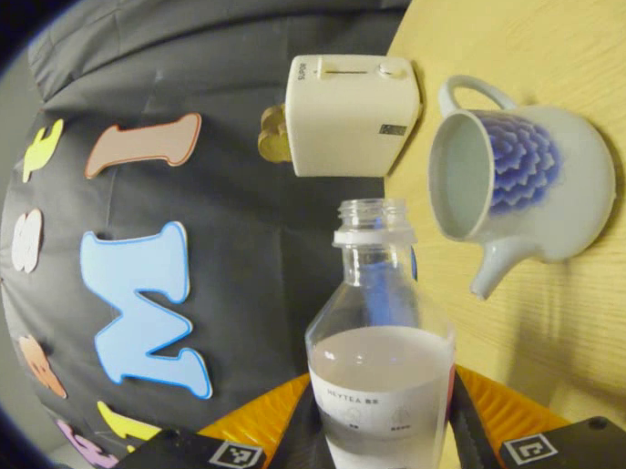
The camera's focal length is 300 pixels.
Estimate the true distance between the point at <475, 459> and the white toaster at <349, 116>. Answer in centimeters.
Roughly 33.9 centimeters.
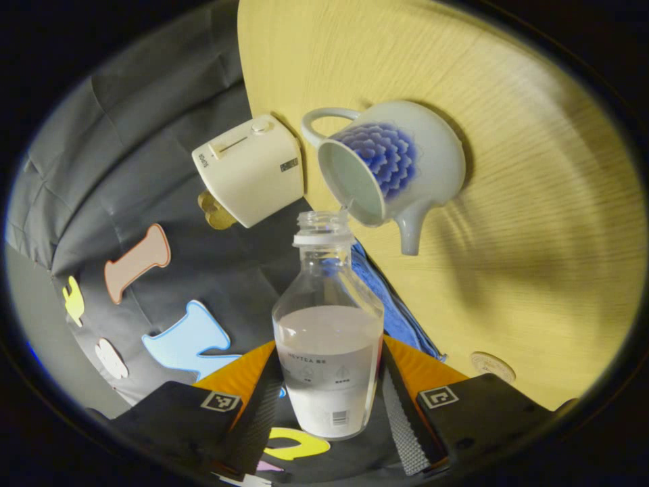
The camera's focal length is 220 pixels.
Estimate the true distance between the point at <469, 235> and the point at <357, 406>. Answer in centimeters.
Roughly 17.7 centimeters.
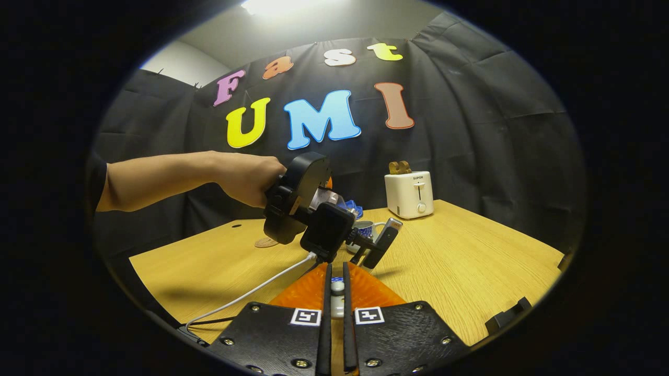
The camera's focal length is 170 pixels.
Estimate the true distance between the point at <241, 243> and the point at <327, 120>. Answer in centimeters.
Roughly 69.1 centimeters.
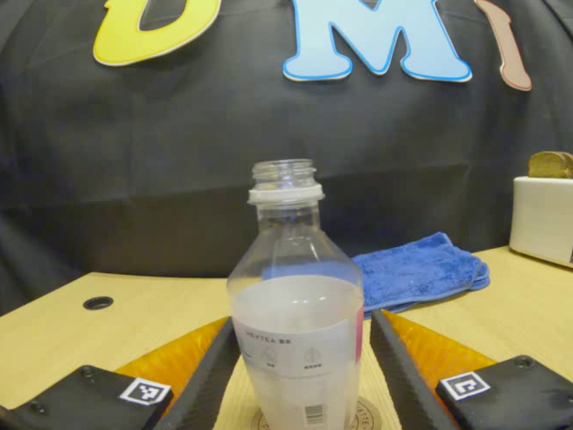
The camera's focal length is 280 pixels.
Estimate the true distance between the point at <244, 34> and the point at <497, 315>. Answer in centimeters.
Roughly 66.9 centimeters.
